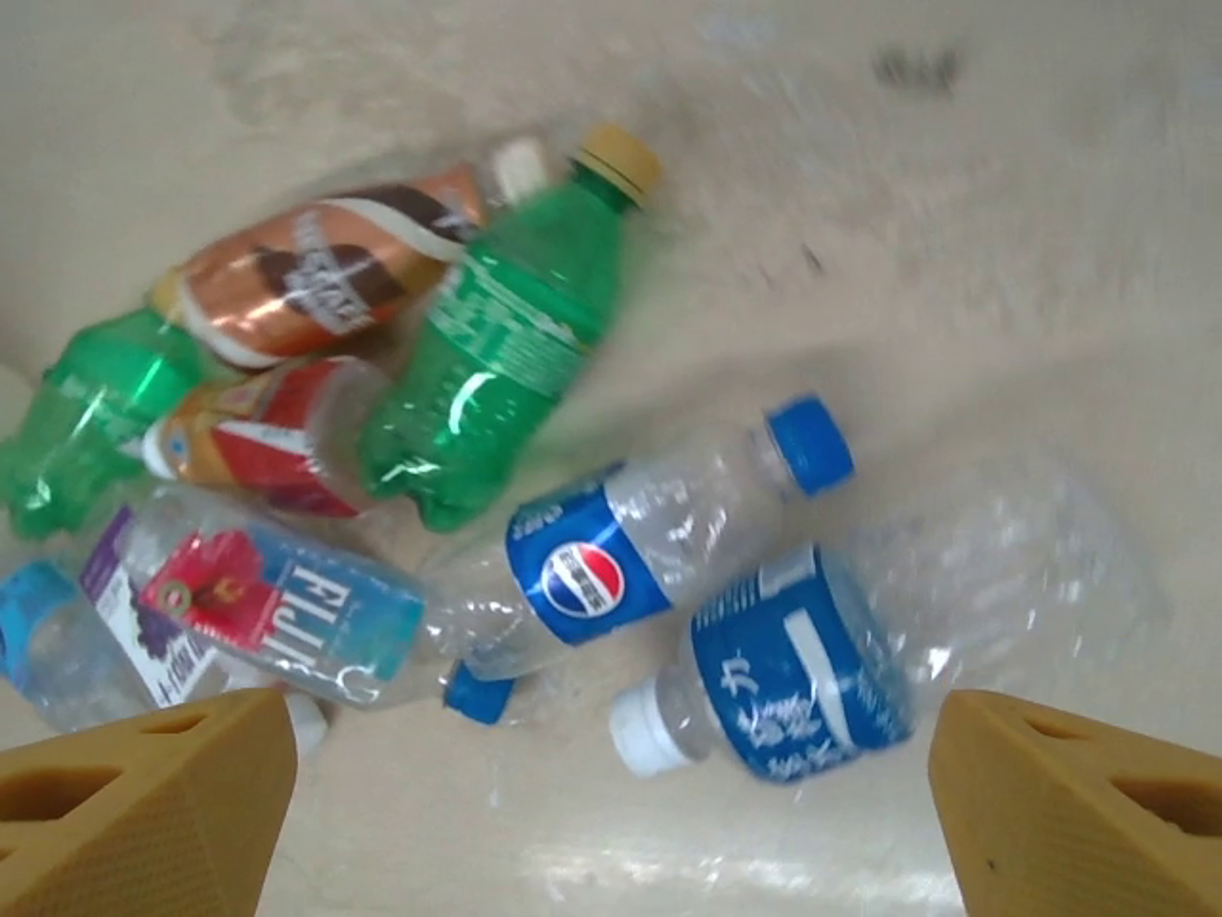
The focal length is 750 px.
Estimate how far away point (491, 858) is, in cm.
31.7
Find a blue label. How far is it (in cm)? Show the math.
Position in the image: (804, 705)
Endpoints: (750, 578), (842, 761)
Apparent size = sqrt((842 - 750)^2 + (761 - 578)^2) = 205 px
Physical size: about 5.7 cm
Distance = focal length * physical size / apparent size = 750 * 5.7 / 205 = 20.9 cm
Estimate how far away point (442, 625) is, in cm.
26.8
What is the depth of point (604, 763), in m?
0.30
